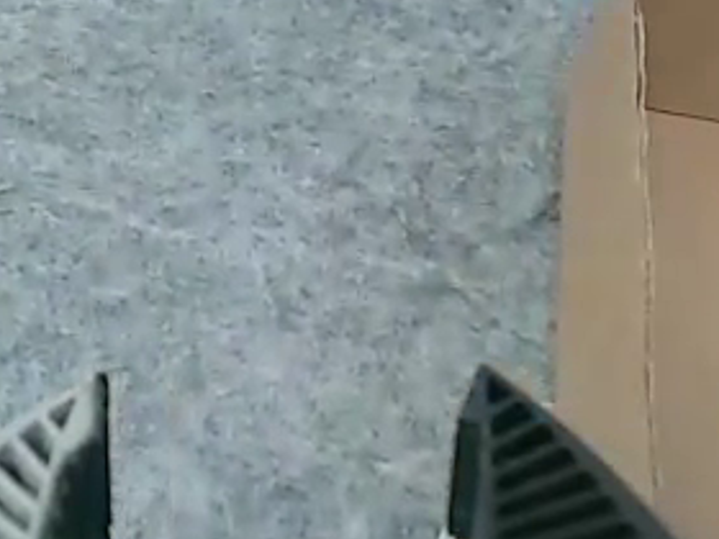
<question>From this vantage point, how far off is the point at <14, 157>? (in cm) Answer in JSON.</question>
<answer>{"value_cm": 25}</answer>
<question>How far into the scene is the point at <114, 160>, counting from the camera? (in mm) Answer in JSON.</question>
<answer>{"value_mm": 256}</answer>
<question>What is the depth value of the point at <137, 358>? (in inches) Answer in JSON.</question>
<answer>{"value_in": 9}</answer>
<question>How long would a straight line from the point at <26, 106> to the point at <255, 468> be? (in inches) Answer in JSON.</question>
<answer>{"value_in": 4}</answer>
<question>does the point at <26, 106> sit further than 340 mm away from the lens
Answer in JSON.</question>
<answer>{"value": false}</answer>
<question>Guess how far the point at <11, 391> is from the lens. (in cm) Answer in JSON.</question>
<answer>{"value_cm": 22}</answer>
